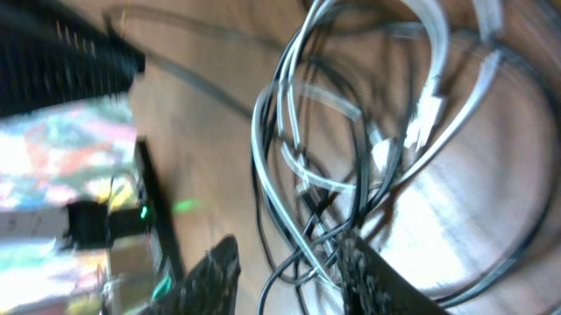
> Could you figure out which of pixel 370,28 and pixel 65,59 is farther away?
pixel 370,28
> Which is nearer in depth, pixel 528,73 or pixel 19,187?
pixel 528,73
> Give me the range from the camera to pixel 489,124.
about 123mm
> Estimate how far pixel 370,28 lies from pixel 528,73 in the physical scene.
about 83mm
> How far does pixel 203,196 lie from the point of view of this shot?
about 390mm
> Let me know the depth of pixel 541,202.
about 111mm
